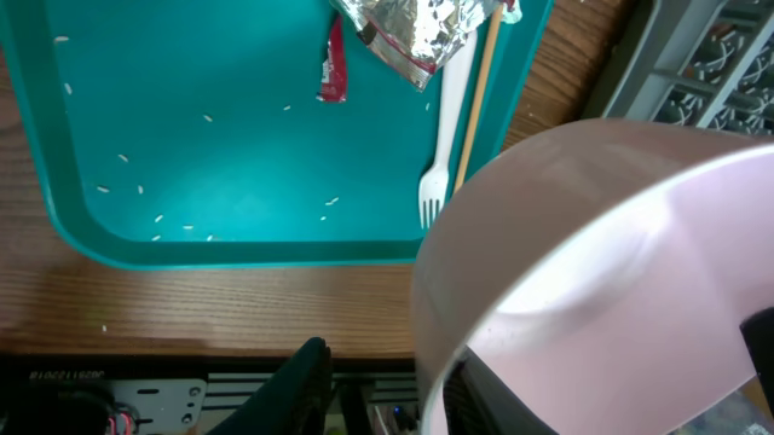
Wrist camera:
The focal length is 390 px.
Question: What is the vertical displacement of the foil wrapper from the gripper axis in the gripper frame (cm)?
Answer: up: 7.0cm

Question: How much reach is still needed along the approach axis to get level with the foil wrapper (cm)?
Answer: about 18.5cm

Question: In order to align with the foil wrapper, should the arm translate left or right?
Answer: right

